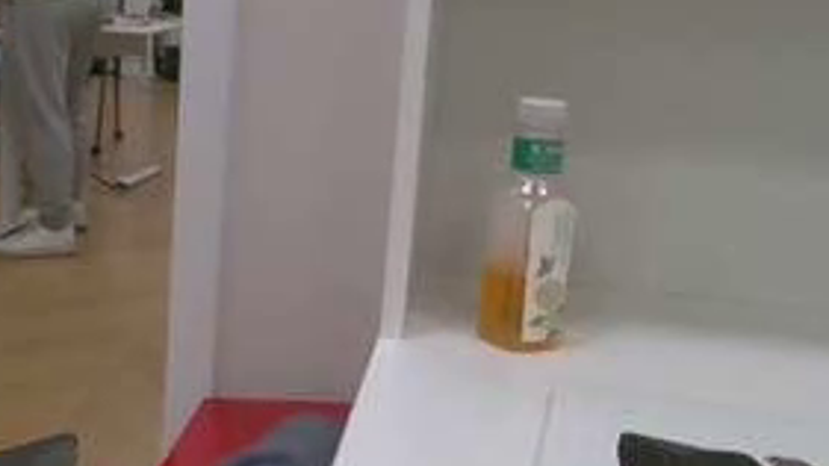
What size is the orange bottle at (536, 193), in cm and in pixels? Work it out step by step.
True span ≈ 20.3 cm
Edge pixels: (514, 350), (550, 99)
Span in pixels = √((550 − 514)² + (350 − 99)²) = 254 px
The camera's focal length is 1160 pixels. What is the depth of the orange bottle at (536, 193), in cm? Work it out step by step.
Depth = focal length × true span / span in pixels = 1160 × 20.3 / 254 = 92.7 cm
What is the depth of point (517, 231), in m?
0.922
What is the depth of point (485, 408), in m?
0.825
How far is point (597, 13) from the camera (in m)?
1.102
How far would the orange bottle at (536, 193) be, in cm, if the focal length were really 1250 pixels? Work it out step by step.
Depth = focal length × true span / span in pixels = 1250 × 20.3 / 254 = 99.9 cm
